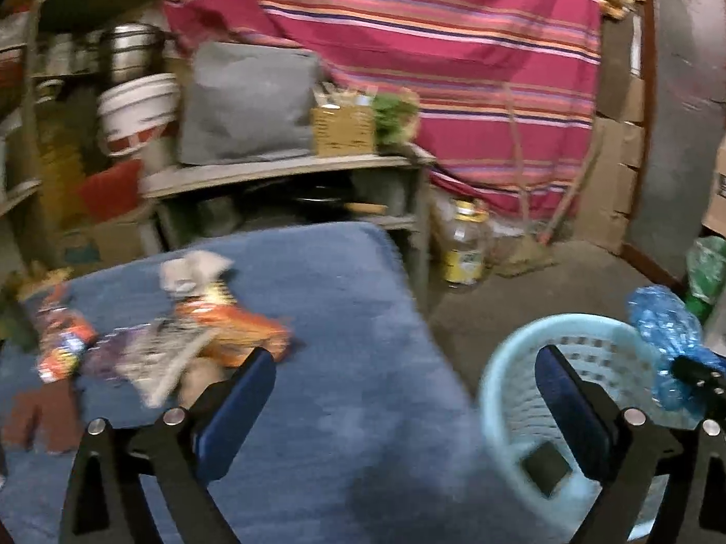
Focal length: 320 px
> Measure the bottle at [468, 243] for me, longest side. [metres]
about 0.318 metres
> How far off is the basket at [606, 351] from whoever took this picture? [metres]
about 0.313 metres
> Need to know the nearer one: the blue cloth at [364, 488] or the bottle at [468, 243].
the blue cloth
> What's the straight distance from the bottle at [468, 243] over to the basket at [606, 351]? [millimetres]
about 844 millimetres
